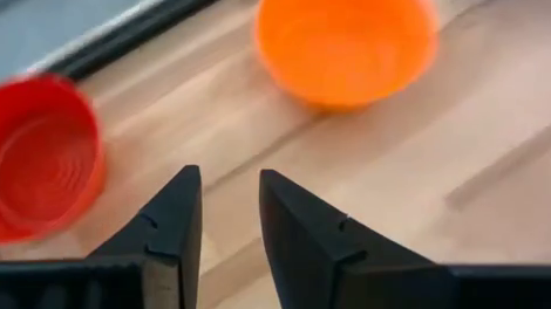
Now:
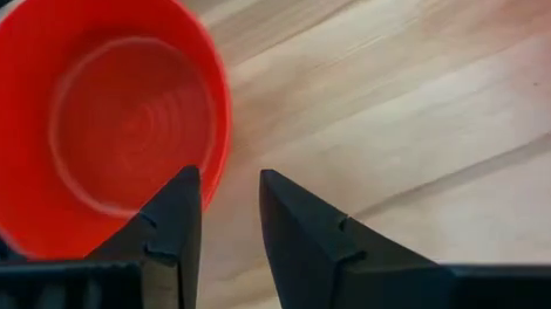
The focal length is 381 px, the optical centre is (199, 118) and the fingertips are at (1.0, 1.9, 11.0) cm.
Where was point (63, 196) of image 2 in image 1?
[1, 224]
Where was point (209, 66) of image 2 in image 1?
[94, 129]
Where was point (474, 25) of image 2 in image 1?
[235, 91]
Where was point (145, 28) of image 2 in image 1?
[55, 110]
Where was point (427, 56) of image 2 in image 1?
[215, 108]
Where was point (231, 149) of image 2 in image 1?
[111, 176]
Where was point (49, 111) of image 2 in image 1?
out of view
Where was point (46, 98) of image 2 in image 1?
out of view
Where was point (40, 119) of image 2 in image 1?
out of view
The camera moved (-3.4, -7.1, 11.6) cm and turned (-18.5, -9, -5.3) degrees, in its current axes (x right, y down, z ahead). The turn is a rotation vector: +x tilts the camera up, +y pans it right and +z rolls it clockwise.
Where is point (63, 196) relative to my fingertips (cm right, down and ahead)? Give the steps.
Same point in image 1: (1, 224)
Lens distortion: small
Without the rotation = (1, 224) rotated by (18.5, 9, 5.3) degrees = (74, 81)
Disparity in y = 81 - 196 = -115 px
Pixels from centre = 81 - 118 = -37 px
Depth = (focal length · move down - pixels from centre · move ahead) / disparity = (381 · (-7.1) - (-37) · 11.6) / (-115) = (-2705.1 - (-429.2)) / (-115) = -2275.9 / (-115) = 19.8 cm
Right of the camera = (x - centre x) · depth / focal length = (63 - 199) · 19.8 / 381 = -7.1 cm
Down from the camera = (y - centre y) · depth / focal length = (196 - 118) · 19.8 / 381 = 4.1 cm
From the fingertips = (right, down, depth) - fingertips = (-7.1, 4.1, 19.8) - (1.0, 1.9, 11.0) = (-8.1, 2.2, 8.8) cm
Between the fingers? no
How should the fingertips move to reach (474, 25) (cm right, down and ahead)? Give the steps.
Same point in image 1: (235, 91)
Lens distortion: small
Without the rotation = (235, 91) rotated by (18.5, 9, 5.3) degrees = (312, -36)
Disparity in x = 312 - 474 = -162 px
Pixels from centre = 312 - 199 = 113 px
Depth = (focal length · move right - pixels from centre · move ahead) / disparity = (381 · (-3.4) - 113 · 11.6) / (-162) = (-1295.4 - 1310.8) / (-162) = -2606.2 / (-162) = 16.1 cm
Right of the camera ≈ 11.8 cm
Down from the camera ≈ -4.0 cm
From the fingertips = (right, down, depth) - fingertips = (11.8, -4.0, 16.1) - (1.0, 1.9, 11.0) = (10.8, -5.9, 5.1) cm
Between the fingers? no
